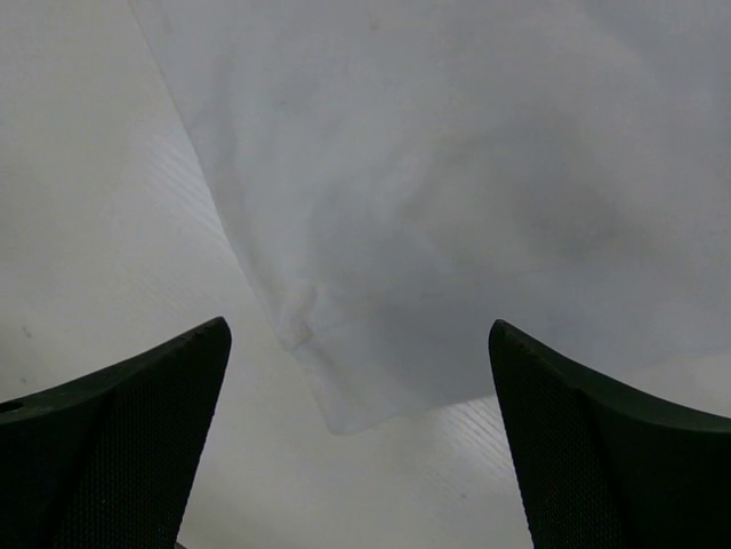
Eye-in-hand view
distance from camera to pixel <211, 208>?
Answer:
0.246 m.
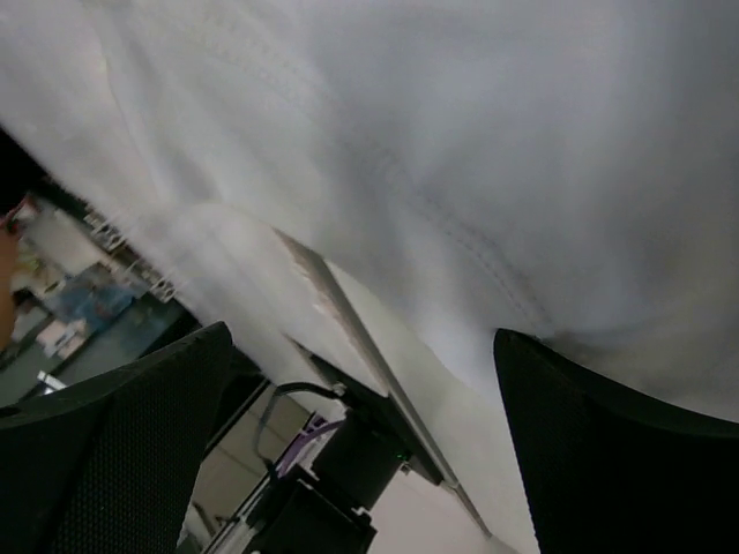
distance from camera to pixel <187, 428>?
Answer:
0.114 m.
